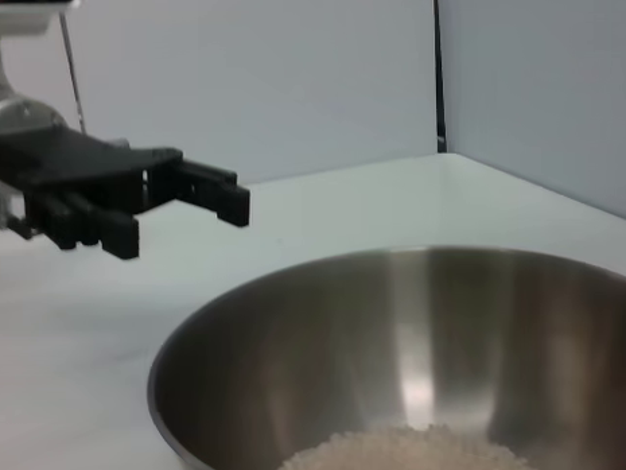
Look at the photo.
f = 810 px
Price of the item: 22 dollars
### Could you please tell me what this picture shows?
The picture shows a black robotic gripper near a shiny bowl holding a pale, grainy substance, all on a white surface.

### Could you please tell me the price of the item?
The price of the item is 22 dollars.

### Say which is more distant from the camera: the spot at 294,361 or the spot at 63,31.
the spot at 63,31

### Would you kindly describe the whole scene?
A large silver-coloured bowl sits on a white surface in the lower right, with whitish grains inside it. A black gripper reaches in from the left side. Plain, pale grey panels stand in the background.

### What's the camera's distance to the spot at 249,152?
91.8 cm

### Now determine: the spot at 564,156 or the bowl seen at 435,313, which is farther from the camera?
the spot at 564,156

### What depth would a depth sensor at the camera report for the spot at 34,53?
81.6 cm

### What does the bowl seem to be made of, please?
The bowl seems to be made of metal, possibly stainless steel.

